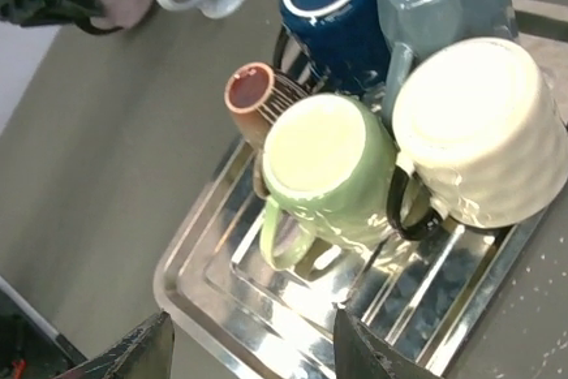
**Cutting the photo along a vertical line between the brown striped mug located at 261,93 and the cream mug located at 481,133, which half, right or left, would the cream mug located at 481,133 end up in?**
Right

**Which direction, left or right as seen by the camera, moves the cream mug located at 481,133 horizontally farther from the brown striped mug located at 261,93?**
Right

